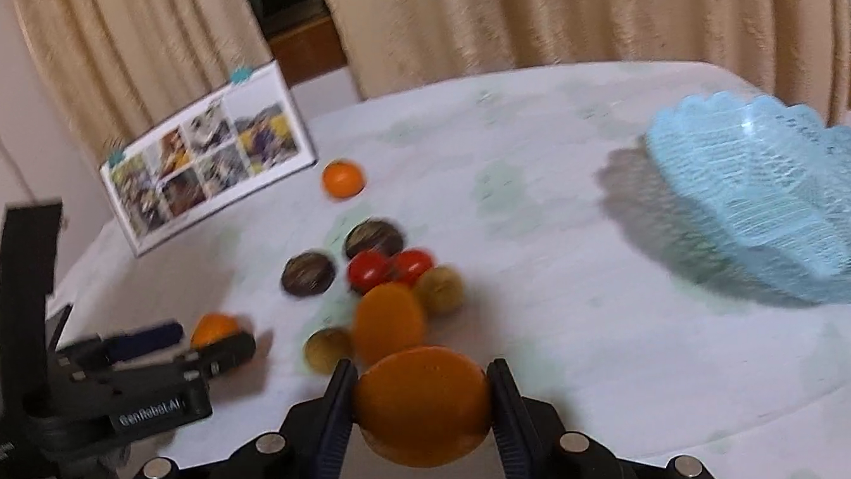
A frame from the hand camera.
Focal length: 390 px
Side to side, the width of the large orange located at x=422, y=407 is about 0.039 metres.
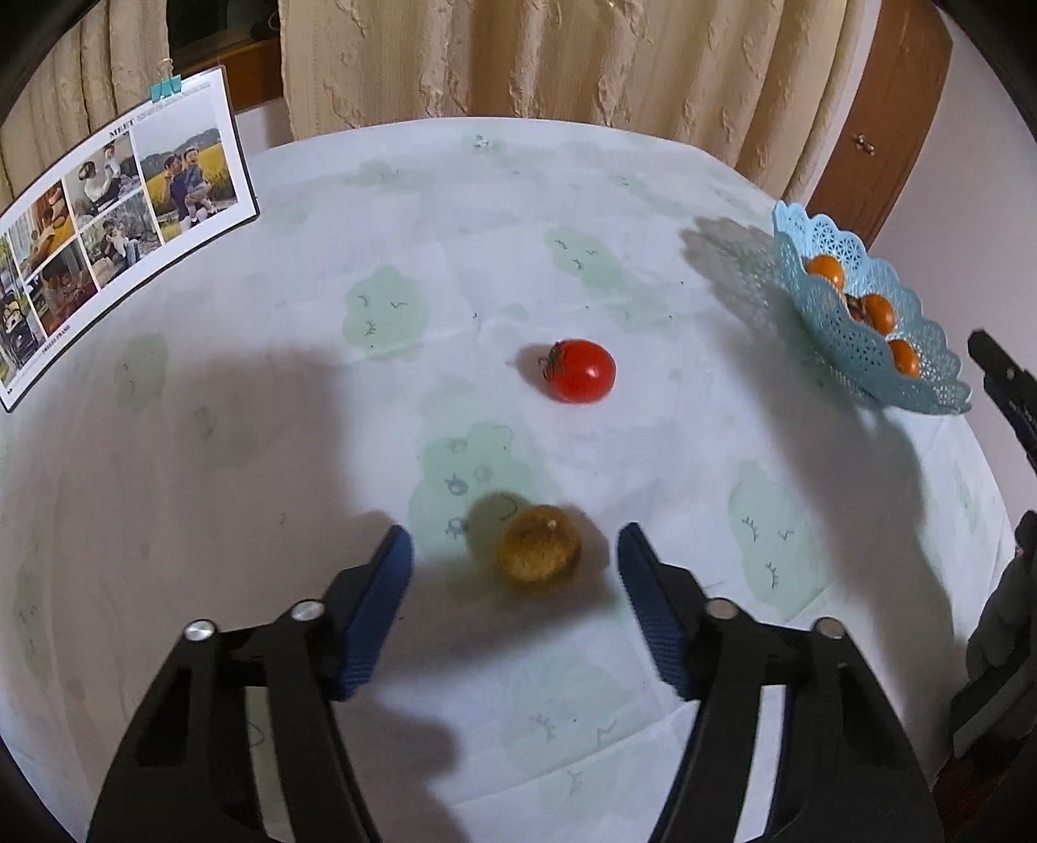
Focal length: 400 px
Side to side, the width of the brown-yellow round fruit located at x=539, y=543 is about 0.024 metres.
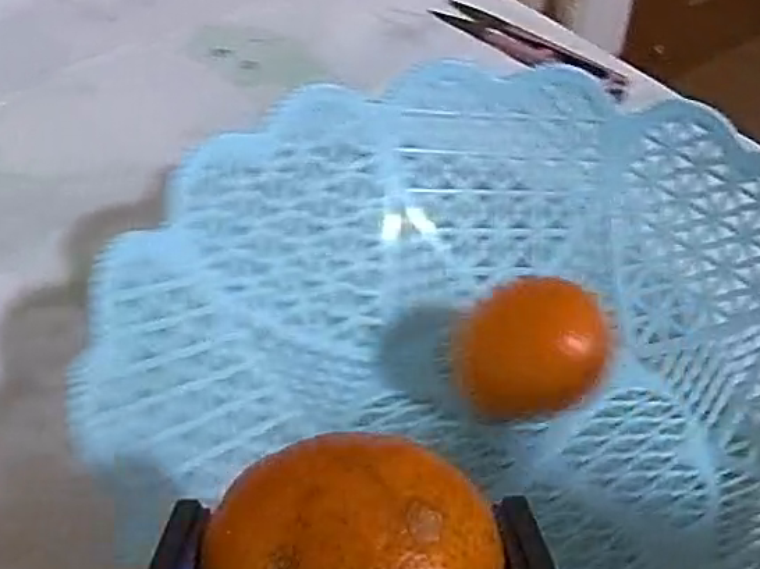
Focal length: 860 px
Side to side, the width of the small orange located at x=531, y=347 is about 0.039 metres.
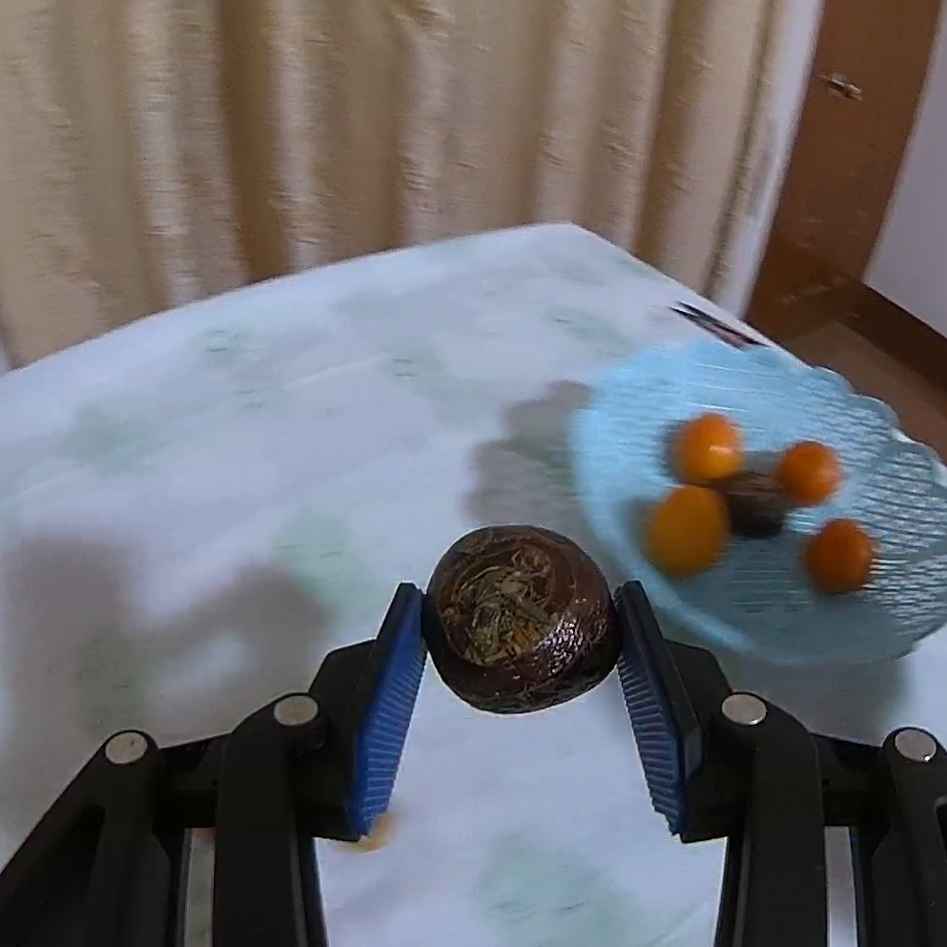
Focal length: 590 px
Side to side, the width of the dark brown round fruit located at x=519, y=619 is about 0.037 metres.
